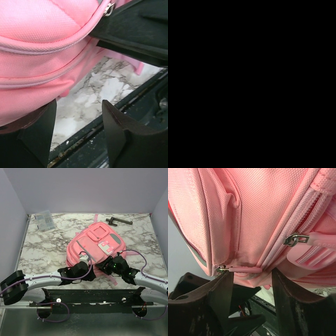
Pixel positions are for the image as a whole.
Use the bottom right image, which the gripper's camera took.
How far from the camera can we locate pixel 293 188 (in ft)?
0.233

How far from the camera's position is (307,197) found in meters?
0.071

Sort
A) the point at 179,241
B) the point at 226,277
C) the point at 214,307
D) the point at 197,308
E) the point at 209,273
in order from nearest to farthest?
the point at 197,308
the point at 214,307
the point at 226,277
the point at 209,273
the point at 179,241

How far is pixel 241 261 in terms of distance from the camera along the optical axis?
13.1 cm

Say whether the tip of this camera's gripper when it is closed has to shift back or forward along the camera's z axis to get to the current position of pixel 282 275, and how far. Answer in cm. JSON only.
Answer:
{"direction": "back", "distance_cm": 3.6}

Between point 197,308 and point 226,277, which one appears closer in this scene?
point 197,308

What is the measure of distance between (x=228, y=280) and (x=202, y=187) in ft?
0.243

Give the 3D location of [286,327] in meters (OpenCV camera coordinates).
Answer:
(0.018, 0.039, 0.070)

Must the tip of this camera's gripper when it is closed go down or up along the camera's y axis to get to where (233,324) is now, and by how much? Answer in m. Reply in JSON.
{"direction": "down", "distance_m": 0.068}

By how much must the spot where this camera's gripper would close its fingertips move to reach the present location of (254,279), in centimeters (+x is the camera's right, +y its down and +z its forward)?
(0.3, 0.9, 0.1)

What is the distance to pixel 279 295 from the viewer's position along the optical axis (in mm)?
91

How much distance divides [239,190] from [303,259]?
0.068m

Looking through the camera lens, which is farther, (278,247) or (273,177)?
(278,247)

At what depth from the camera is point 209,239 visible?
0.346ft

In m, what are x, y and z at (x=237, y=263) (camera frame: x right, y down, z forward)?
(-0.015, 0.011, 0.136)

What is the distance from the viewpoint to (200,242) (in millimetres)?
112

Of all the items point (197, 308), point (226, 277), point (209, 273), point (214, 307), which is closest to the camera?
point (197, 308)

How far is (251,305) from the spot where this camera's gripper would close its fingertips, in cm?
30.8

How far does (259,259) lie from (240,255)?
0.067 ft

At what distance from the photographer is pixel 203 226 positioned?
96 millimetres

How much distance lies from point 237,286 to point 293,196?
0.171 metres

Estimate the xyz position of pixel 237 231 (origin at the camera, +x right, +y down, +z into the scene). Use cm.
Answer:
(-1.1, -1.6, 11.0)

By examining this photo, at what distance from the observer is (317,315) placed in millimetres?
39

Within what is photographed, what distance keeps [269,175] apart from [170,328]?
82mm

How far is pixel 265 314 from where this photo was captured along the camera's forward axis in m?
0.354

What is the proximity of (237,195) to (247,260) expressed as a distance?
0.188 feet

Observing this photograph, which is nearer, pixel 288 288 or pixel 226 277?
pixel 288 288
